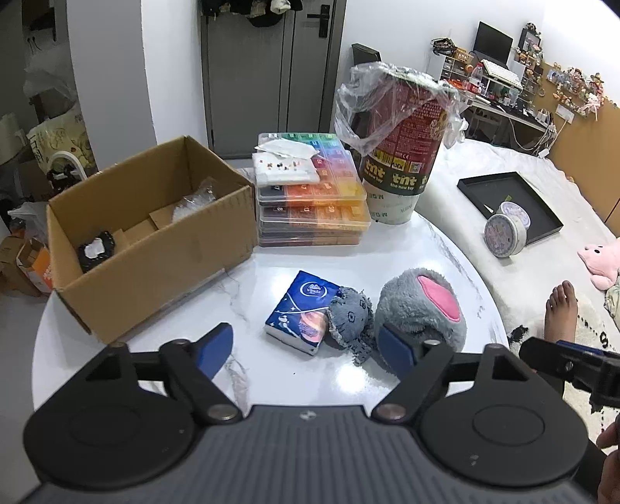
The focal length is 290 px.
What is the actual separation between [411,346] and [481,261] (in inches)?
30.66

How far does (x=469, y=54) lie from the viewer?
1258 millimetres

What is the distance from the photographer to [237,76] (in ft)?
4.660

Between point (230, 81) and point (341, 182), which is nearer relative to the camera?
point (341, 182)

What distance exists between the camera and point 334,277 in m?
0.326

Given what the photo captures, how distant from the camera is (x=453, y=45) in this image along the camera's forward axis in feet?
4.147

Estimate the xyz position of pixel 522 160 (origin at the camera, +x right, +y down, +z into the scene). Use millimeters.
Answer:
(1320, -602, 1322)

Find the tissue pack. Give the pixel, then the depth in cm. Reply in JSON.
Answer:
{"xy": [300, 310], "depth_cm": 26.4}

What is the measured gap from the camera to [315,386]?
239 mm

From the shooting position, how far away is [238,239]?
0.924ft

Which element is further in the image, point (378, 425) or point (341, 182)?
point (341, 182)

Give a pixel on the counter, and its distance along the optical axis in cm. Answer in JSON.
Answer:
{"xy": [341, 248], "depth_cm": 35.7}

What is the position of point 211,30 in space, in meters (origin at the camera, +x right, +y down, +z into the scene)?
(-0.528, -1.274, 1.161)

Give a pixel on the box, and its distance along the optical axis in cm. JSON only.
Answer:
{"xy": [154, 240], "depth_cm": 21.0}

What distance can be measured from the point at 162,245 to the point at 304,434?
21.0cm

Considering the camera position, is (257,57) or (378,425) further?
(257,57)

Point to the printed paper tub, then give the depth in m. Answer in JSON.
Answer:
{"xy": [403, 151], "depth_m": 0.314}

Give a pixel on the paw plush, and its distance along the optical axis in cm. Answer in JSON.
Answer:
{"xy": [420, 314], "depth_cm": 21.4}

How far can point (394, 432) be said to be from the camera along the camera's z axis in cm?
5.1

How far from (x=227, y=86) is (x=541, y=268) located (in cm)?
181.0

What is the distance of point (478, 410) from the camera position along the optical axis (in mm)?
53

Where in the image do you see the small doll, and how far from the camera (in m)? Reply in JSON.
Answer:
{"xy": [348, 317], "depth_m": 0.256}

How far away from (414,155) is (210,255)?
0.844 ft
